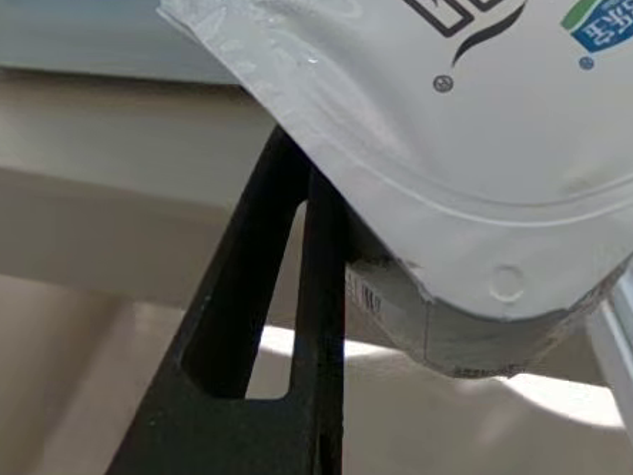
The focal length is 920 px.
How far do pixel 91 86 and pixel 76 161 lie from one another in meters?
0.073

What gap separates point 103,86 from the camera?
0.601 m

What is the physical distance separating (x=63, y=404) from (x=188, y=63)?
0.530 metres

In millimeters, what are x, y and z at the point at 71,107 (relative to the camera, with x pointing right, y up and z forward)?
(-148, 80, 585)

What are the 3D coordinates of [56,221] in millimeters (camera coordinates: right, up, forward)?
(-151, 10, 567)

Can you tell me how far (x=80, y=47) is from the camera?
0.579 m

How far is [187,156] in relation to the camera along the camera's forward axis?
0.557 metres

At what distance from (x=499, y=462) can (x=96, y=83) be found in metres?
0.444

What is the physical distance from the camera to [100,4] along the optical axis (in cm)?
57.8

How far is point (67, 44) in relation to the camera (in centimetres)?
57.8

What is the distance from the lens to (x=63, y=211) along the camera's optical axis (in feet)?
1.834

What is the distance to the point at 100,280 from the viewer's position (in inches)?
23.34

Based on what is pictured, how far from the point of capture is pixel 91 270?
0.589 metres

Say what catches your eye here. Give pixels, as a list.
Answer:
- cup (516, 23)

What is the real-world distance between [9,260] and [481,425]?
39.0 centimetres
